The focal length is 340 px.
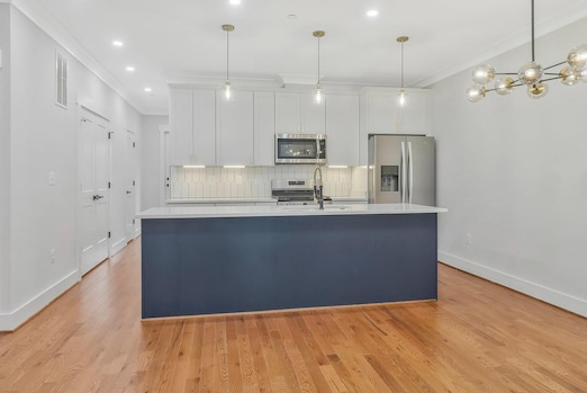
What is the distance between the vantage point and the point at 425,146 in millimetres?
5159

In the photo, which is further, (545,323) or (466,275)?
(466,275)

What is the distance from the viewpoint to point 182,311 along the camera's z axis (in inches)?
120

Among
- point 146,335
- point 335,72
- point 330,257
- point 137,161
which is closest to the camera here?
point 146,335

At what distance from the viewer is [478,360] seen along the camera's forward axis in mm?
2424

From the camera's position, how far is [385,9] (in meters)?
3.07

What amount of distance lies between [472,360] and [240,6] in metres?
3.31

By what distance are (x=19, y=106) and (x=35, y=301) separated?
1.73 metres

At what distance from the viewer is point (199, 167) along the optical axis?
17.9ft

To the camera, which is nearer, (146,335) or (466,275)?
(146,335)

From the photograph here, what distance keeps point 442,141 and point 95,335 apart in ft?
15.9

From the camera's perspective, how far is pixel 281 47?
3941mm

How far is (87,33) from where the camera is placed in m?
3.47

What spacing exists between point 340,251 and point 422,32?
95.9 inches

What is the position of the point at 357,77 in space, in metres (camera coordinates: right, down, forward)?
(0.96, -1.81, 5.18)

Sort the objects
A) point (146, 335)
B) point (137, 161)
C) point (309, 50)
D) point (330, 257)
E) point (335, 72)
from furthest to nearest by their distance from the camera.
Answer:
point (137, 161) > point (335, 72) > point (309, 50) > point (330, 257) > point (146, 335)

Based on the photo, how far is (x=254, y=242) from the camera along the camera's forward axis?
315 cm

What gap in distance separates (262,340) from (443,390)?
1261 mm

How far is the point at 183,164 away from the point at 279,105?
1709mm

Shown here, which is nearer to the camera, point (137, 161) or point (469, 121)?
point (469, 121)

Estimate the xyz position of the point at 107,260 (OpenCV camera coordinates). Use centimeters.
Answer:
(-283, 97, 519)

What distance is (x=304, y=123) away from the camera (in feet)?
17.5

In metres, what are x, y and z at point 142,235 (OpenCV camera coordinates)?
(-1.33, 0.34, 3.00)
